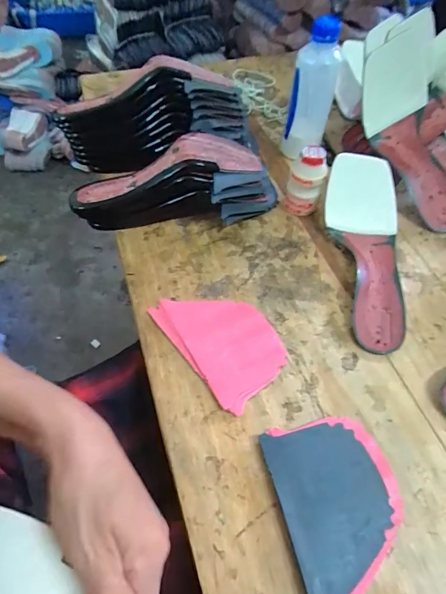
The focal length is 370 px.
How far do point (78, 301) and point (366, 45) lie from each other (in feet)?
3.338

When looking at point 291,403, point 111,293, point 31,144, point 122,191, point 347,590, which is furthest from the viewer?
point 31,144

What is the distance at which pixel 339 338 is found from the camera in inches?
15.91

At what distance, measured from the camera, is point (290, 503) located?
30.4 cm

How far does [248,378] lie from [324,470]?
0.337 ft

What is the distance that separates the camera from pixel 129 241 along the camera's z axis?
0.458m

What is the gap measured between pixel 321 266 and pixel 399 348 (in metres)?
0.132

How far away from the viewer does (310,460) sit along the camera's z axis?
0.318 metres

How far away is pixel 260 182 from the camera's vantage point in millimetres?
479

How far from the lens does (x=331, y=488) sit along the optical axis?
0.308 m

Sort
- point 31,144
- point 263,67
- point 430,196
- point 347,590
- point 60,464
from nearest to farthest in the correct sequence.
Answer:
point 60,464 → point 347,590 → point 430,196 → point 263,67 → point 31,144

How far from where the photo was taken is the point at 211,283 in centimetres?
43.5

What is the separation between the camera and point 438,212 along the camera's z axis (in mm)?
503

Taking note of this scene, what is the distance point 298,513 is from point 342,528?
0.034 metres

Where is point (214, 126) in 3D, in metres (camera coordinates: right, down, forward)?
(-0.011, -0.233, 0.510)

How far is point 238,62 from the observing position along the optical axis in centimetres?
76.4

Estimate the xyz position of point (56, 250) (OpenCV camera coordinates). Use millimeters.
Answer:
(-589, -164, 1328)

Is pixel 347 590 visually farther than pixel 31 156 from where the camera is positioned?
No

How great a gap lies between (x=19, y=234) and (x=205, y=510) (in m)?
1.334

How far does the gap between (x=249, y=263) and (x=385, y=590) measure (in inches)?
12.86

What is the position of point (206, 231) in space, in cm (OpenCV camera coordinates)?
(-2.1, -8.4, 48.2)

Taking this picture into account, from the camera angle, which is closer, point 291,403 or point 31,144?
point 291,403
